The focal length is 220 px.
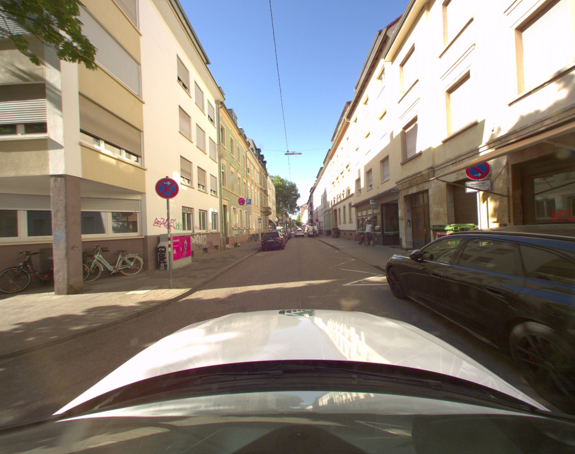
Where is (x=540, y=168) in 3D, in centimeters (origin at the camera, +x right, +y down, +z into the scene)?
(615, -141, 515)

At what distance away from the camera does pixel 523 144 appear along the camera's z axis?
12.4 feet

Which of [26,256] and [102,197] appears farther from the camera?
[102,197]

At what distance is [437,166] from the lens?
28.0ft

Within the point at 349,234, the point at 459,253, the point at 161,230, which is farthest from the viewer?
the point at 349,234

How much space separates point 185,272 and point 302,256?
581 cm

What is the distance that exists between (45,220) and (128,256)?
247 centimetres

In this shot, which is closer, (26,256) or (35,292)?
(35,292)

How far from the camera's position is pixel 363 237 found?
1671 cm

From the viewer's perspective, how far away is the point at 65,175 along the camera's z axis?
590 centimetres

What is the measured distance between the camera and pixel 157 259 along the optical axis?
30.8ft

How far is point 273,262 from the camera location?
34.9ft

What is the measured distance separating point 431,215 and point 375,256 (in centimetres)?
306

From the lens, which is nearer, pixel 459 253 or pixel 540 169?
pixel 459 253

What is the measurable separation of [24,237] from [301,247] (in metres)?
14.5

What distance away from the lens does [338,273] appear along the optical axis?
24.5 ft

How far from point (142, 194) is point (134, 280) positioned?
11.4 ft

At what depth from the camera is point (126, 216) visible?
10299mm

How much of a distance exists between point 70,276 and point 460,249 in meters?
8.56

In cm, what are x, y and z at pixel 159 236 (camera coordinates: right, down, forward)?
(-549, 42, 961)

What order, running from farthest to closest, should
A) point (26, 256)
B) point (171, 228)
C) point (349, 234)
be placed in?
point (349, 234) > point (171, 228) > point (26, 256)

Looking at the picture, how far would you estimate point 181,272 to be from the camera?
8.59 m

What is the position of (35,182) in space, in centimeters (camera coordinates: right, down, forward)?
(-715, -126, 649)
